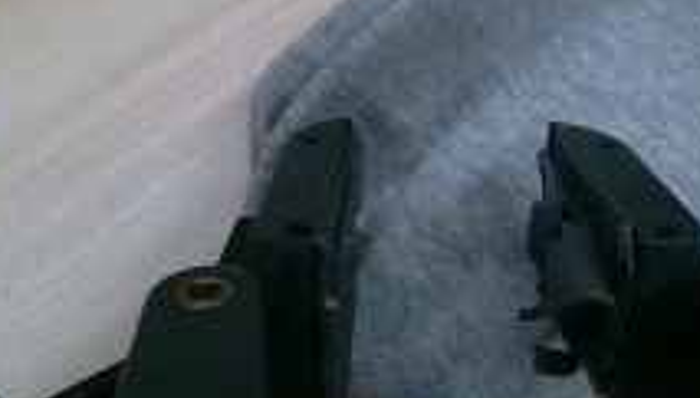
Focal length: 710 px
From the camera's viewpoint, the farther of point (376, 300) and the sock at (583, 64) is the sock at (583, 64).
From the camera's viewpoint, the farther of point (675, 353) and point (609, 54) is point (609, 54).
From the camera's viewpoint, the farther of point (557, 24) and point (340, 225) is point (557, 24).
